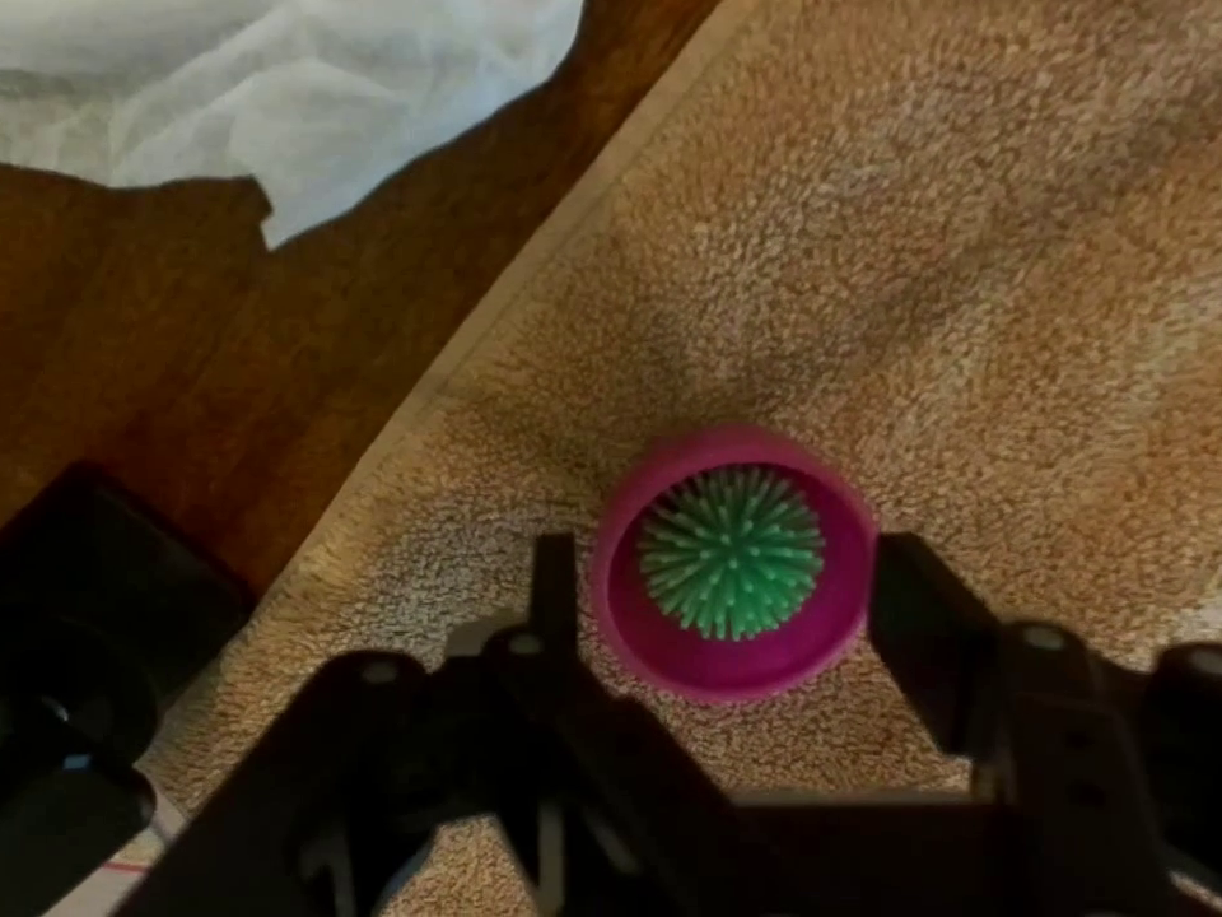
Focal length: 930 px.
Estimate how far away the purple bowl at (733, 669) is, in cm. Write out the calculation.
True span ≈ 5.8 cm
Opposite edges: (695, 700), (772, 433)
Span in pixels = √((772 − 695)² + (700 − 433)²) = 278 px
Depth = focal length × true span / span in pixels = 930 × 5.8 / 278 = 19.4 cm
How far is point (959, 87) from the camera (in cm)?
18.1
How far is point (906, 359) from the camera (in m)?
0.204
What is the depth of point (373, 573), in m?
0.224
